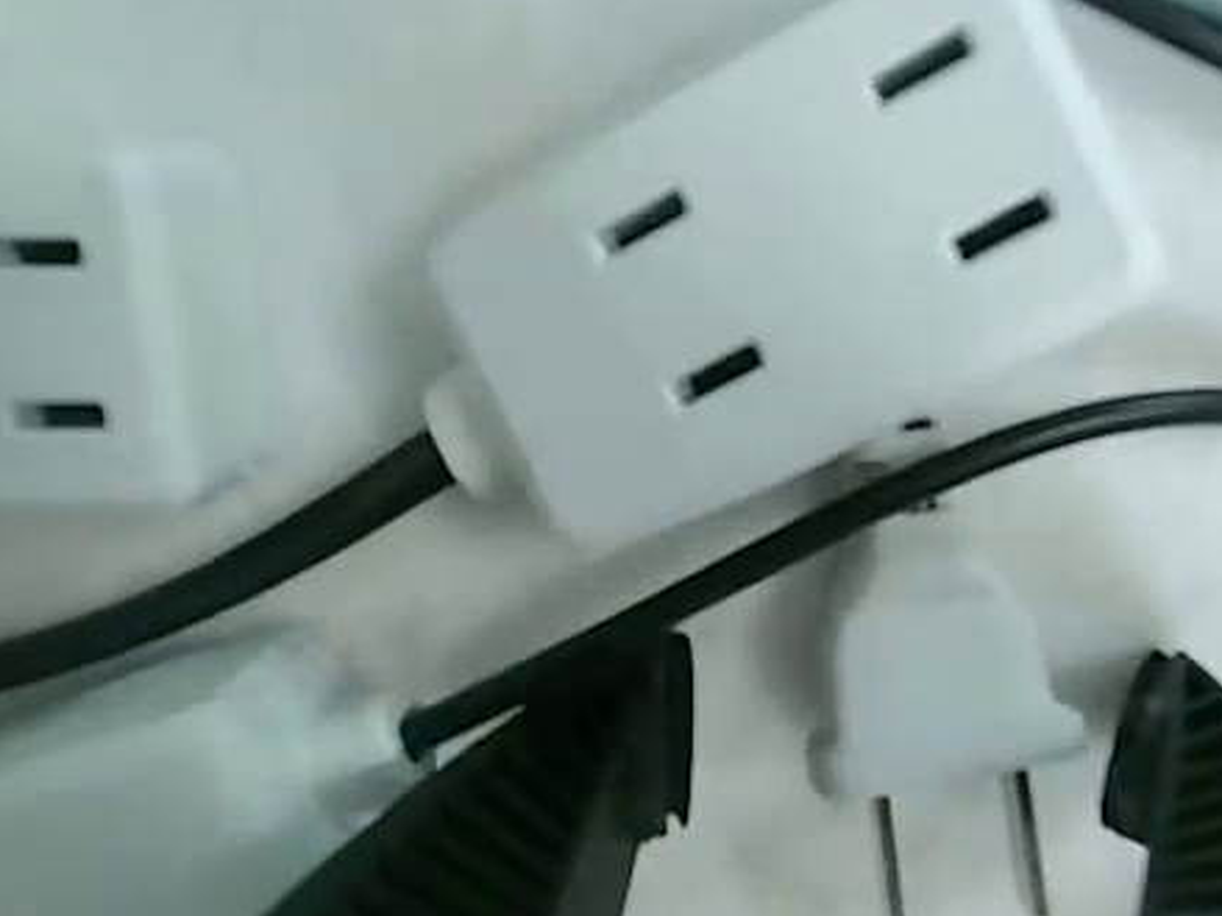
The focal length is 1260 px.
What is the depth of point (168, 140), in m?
0.112
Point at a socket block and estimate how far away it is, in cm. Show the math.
Pixel: (805, 224)
Opposite edges: (491, 398), (1085, 87)
Span in pixels = sqrt((1085 - 491)^2 + (398 - 87)^2) = 670 px
True span: about 5.1 cm
Distance from the camera = focal length * true span / span in pixels = 1260 * 5.1 / 670 = 9.6 cm
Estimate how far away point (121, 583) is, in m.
0.123
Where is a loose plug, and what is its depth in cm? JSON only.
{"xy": [942, 652], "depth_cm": 11.3}
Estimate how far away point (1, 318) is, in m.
0.096
